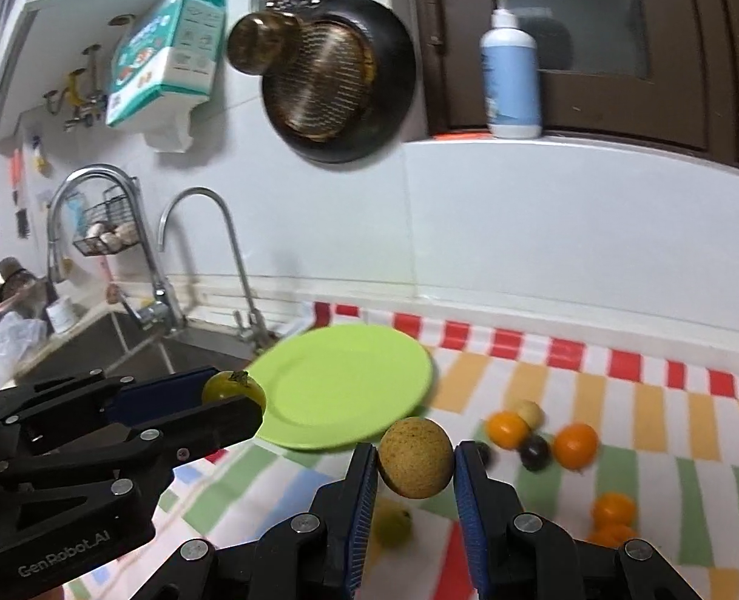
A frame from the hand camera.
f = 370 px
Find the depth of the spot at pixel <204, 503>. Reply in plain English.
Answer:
The distance between the lens and the spot at pixel <204, 503> is 0.274 metres.
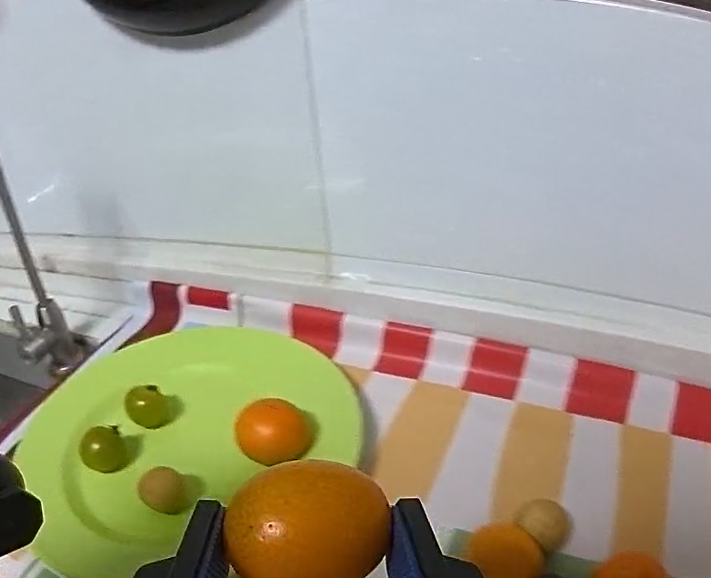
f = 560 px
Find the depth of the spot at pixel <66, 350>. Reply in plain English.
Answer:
The distance between the lens and the spot at pixel <66, 350> is 0.429 metres.
